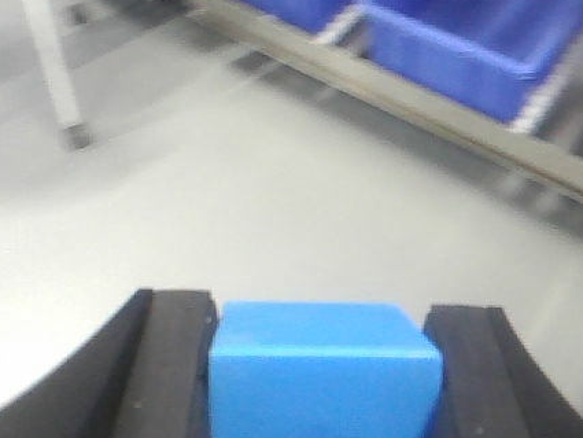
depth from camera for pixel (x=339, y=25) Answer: 1469 mm.
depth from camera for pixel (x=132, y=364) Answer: 104 mm.
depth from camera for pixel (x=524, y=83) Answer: 1163 mm.
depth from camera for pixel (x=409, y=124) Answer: 1549 mm.
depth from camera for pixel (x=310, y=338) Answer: 110 mm.
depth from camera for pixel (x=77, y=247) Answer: 1298 mm.
